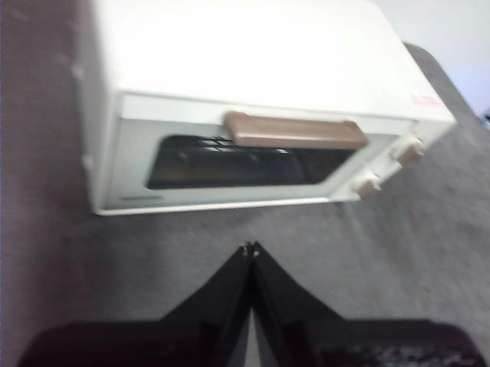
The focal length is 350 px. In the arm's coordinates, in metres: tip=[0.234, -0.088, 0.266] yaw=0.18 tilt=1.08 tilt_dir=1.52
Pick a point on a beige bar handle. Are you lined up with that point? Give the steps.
Beige bar handle: pixel (249, 130)
Spot straight below the gripper: below the image
Offset right in the image ~ 0.022 m
Offset up in the image ~ 0.138 m
Image right, in the arm's axes = (cos(yaw), sin(yaw)) = (cos(0.18), sin(0.18)) = (0.984, 0.179)
Image up, in the arm's axes = (-sin(yaw), cos(yaw)) = (-0.179, 0.984)
Move = offset right * image right + offset up * image up = 0.022 * (0.984, 0.179) + 0.138 * (-0.179, 0.984) = (-0.003, 0.140) m
Goal = tip + move = (0.234, -0.088) + (-0.003, 0.140) = (0.231, 0.052) m
Distance to move = sqrt((-0.003)**2 + 0.140**2) = 0.140 m
Lined up (within 0.02 m)? 0.140 >= 0.02, so no
